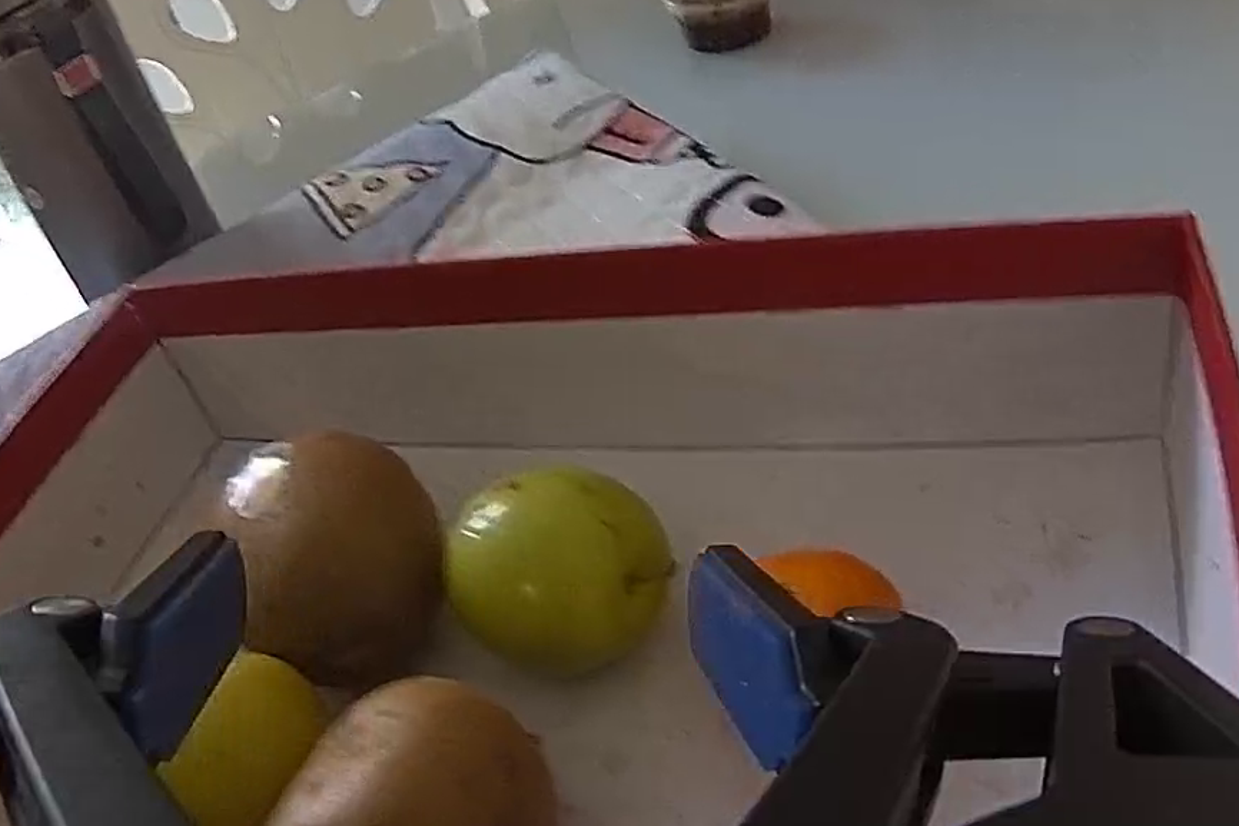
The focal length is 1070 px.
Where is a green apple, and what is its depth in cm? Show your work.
Location: (558, 564)
Edge pixels: (456, 516), (656, 616)
Apparent size = sqrt((656 - 456)^2 + (616 - 516)^2) = 224 px
True size: about 4.9 cm
Depth = focal length * true size / apparent size = 1070 * 4.9 / 224 = 23.4 cm
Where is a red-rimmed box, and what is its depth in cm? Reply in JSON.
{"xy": [1012, 415], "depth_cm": 23.3}
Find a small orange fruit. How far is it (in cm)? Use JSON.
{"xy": [829, 571], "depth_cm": 19.5}
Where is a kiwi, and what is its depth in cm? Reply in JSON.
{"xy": [424, 765], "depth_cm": 17.6}
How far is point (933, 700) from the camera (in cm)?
7.6
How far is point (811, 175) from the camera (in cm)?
40.9
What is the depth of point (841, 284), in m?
0.231
